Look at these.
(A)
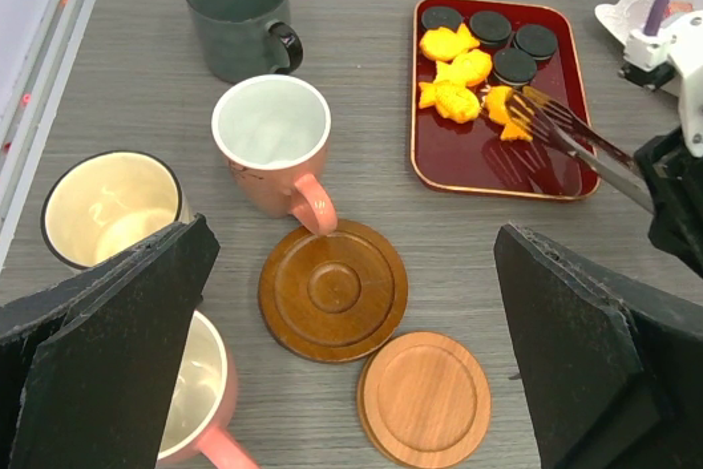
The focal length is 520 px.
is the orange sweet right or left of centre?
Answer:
right
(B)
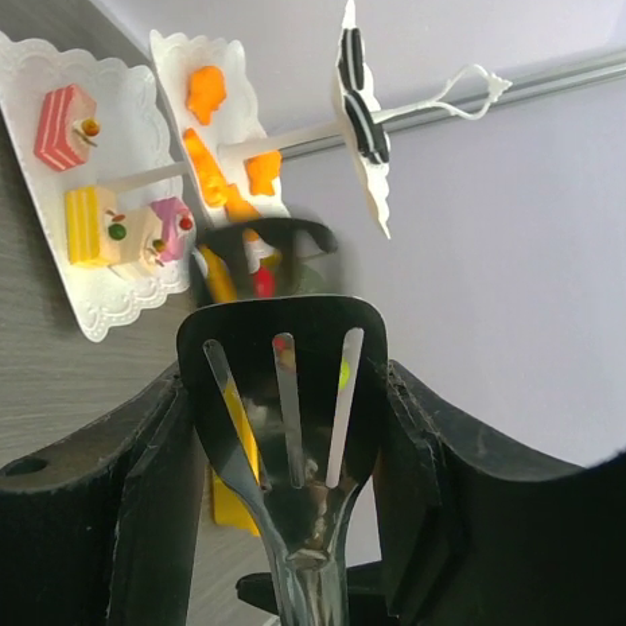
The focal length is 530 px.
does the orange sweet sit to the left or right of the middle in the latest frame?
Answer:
left
